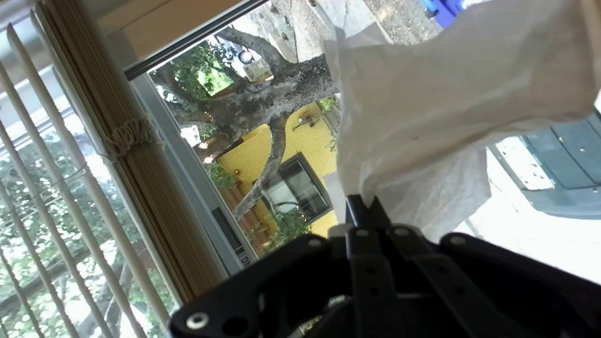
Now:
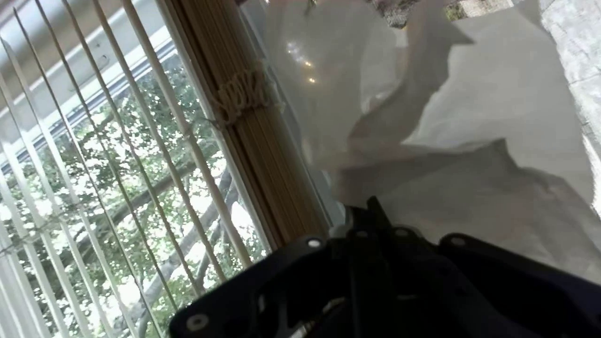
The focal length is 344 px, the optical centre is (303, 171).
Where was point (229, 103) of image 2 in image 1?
[121, 141]
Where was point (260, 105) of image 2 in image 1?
[145, 142]
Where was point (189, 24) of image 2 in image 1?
[88, 89]
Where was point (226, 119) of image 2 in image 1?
[118, 153]
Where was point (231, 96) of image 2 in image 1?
[122, 136]
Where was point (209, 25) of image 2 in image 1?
[104, 89]
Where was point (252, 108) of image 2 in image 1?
[139, 144]
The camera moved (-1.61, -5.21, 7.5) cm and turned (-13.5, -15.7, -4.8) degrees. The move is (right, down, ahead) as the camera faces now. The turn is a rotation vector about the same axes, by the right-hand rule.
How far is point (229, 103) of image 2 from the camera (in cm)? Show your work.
Match in image 1: (121, 141)
Lens distortion: small
Corrected for the turn = (121, 141) rotated by (13.5, 15.7, 4.8) degrees = (229, 52)
Parallax in y = 52 - 103 = -51 px
Pixels from centre = 52 - 171 = -119 px
Depth = (focal length * move down - pixels from centre * move ahead) / parallax = (344 * (-5.21) - (-119) * 7.5) / (-51) = (-1792.24 - (-892.5)) / (-51) = -899.74 / (-51) = 17.6 cm
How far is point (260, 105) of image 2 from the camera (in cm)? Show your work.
Match in image 1: (145, 142)
Lens distortion: small
Corrected for the turn = (145, 142) rotated by (13.5, 15.7, 4.8) degrees = (250, 54)
Parallax in y = 54 - 105 = -51 px
Pixels from centre = 54 - 171 = -117 px
Depth = (focal length * move down - pixels from centre * move ahead) / parallax = (344 * (-5.21) - (-117) * 7.5) / (-51) = (-1792.24 - (-877.5)) / (-51) = -914.74 / (-51) = 17.9 cm
